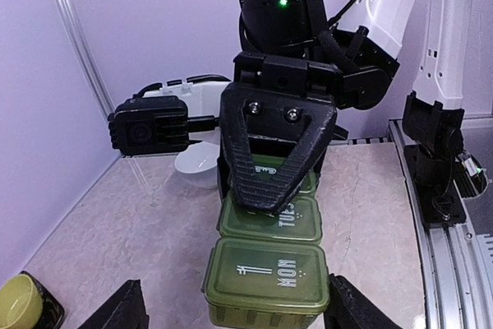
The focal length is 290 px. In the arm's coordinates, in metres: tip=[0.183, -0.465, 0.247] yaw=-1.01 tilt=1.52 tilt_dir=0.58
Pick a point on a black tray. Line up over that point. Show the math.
Black tray: at (55, 314)
Going straight down, the gripper lands at: (234, 293)
Offset right in the image ≈ -0.347 m
Offset up in the image ≈ 0.120 m, ignoring height (the point only appears below the landing spot because of the viewpoint)
Image right, in the arm's axes = (cos(yaw), sin(yaw)) = (cos(-1.01), sin(-1.01)) = (0.532, -0.847)
Image up, in the arm's axes = (-sin(yaw), cos(yaw)) = (0.847, 0.532)
Move = offset right × image right + offset up × image up = -0.347 × (0.532, -0.847) + 0.120 × (0.847, 0.532) = (-0.083, 0.358) m
Target = tip + move = (0.183, -0.465) + (-0.083, 0.358) = (0.100, -0.107) m
Distance to move = √((-0.083)² + 0.358²) = 0.367 m
Lined up to begin with (within 0.02 m)? 0.367 ≥ 0.02, so no
